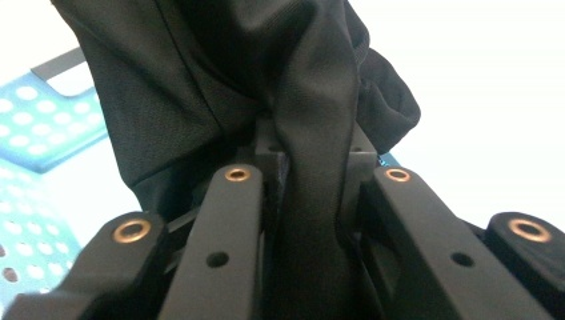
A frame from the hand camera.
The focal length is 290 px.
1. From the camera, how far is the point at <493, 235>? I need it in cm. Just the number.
6.4
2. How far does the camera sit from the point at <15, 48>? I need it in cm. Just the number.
25.8
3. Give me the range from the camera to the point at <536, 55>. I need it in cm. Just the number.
31.4
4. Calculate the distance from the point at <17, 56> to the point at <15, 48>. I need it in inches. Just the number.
0.4
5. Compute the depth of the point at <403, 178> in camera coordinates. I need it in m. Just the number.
0.080
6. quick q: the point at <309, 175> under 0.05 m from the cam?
Nope.
